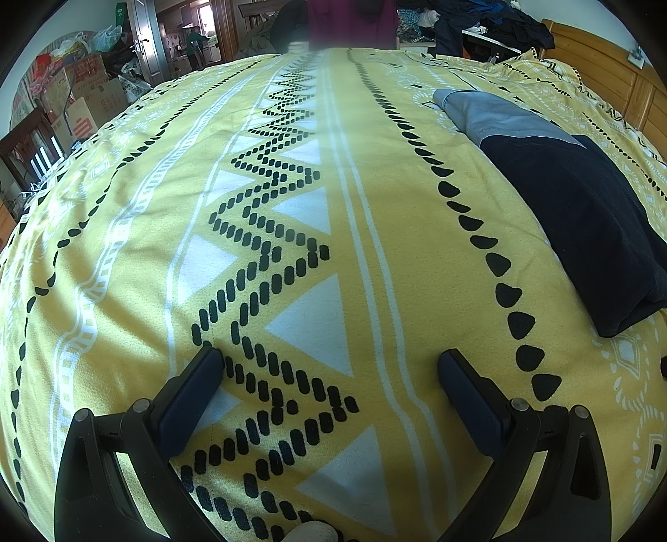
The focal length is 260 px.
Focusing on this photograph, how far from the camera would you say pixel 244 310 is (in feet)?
0.379

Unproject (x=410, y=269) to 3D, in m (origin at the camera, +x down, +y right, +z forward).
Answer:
(-0.006, 0.040, 0.129)

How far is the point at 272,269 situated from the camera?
0.128m

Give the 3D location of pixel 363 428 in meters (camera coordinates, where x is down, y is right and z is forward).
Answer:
(0.055, 0.012, 0.086)

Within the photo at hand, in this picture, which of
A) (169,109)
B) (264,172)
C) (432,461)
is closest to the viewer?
(432,461)

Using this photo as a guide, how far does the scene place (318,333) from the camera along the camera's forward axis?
0.361ft

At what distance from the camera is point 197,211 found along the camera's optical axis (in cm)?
15.7

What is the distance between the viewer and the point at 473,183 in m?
0.175

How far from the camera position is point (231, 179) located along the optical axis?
0.179 metres

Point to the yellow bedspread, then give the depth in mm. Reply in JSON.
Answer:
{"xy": [354, 259], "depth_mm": 132}

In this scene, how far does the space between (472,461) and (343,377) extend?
6.6 cm

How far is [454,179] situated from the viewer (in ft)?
0.581

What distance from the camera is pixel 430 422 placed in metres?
0.085

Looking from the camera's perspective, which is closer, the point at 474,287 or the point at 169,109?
the point at 474,287

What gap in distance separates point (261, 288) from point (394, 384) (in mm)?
75

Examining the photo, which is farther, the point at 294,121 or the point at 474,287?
the point at 294,121

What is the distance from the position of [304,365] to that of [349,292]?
0.132 feet

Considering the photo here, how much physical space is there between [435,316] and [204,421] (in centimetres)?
11.1
